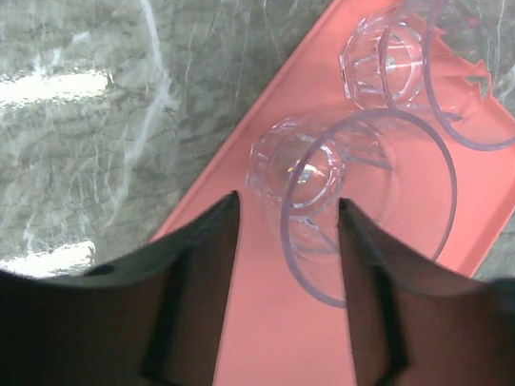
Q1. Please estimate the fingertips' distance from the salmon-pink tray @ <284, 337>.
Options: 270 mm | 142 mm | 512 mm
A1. 142 mm

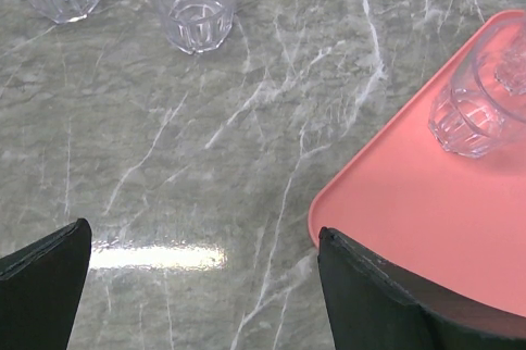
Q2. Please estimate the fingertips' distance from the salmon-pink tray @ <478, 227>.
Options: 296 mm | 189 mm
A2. 296 mm

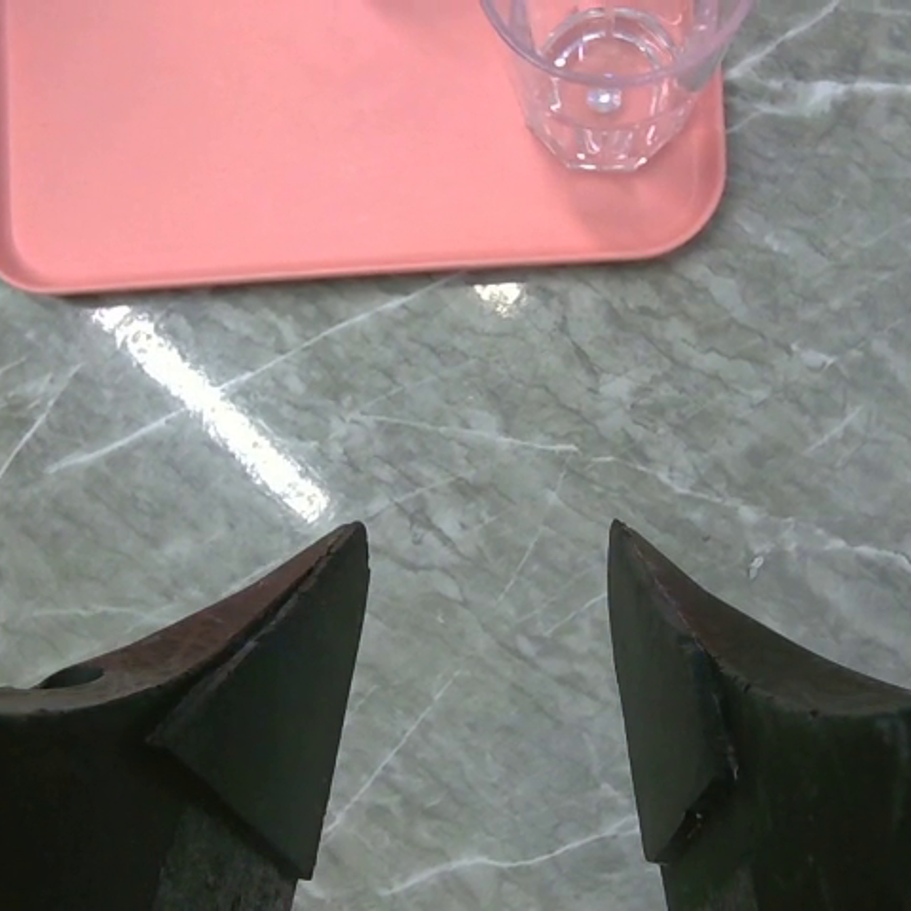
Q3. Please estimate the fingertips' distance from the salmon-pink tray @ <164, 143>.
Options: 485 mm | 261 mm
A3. 261 mm

